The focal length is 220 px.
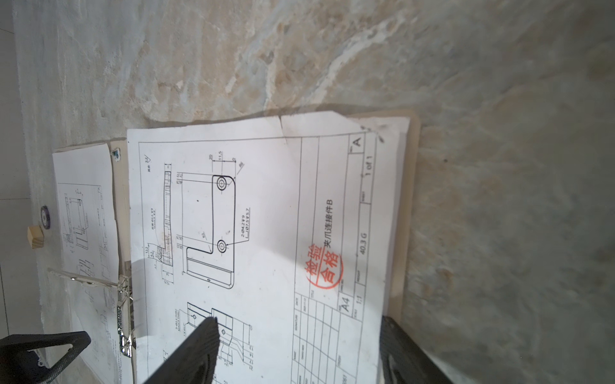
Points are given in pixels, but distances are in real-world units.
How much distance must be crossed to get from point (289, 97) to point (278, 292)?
106mm

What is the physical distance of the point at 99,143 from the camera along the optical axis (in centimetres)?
24.6

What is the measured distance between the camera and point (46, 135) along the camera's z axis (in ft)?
1.14

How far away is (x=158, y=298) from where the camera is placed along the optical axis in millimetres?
207

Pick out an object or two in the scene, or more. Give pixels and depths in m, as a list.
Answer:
- round red stamp (324,266): 0.114 m

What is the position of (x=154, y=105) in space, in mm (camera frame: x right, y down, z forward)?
(-121, -79, 183)

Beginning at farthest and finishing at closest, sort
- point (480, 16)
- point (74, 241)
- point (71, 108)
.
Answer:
1. point (74, 241)
2. point (71, 108)
3. point (480, 16)

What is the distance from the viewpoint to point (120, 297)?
21.1 cm

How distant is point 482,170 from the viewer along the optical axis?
0.08 metres

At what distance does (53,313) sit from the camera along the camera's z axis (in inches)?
17.30

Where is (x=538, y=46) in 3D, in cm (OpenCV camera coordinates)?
(7.8, -4.8, 7.0)

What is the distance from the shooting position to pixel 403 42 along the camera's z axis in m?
0.09

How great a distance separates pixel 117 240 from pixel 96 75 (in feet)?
0.56

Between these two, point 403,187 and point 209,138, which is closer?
point 403,187

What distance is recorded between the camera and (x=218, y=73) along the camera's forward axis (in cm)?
14.2

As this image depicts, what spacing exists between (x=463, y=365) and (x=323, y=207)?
8.4 centimetres

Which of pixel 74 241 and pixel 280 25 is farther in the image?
pixel 74 241

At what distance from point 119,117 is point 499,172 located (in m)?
0.29
